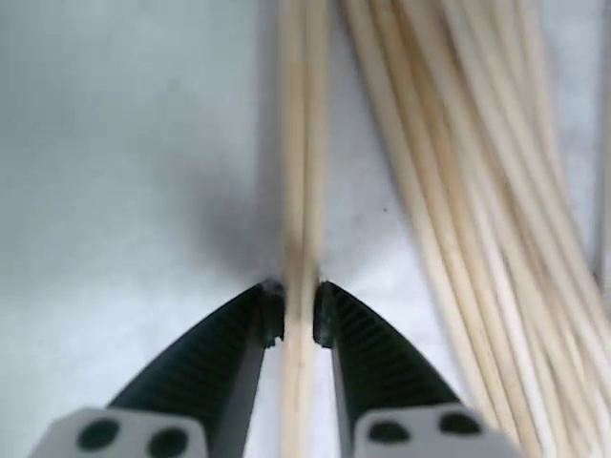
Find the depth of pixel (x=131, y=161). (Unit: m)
about 0.137 m
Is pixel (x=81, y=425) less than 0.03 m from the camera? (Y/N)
N
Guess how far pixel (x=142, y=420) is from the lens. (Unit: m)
about 0.075 m
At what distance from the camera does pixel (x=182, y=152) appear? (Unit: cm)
about 13.9 cm
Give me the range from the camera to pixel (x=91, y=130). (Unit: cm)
about 13.3 cm
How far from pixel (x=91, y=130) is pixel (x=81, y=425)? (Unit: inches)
about 3.5 in
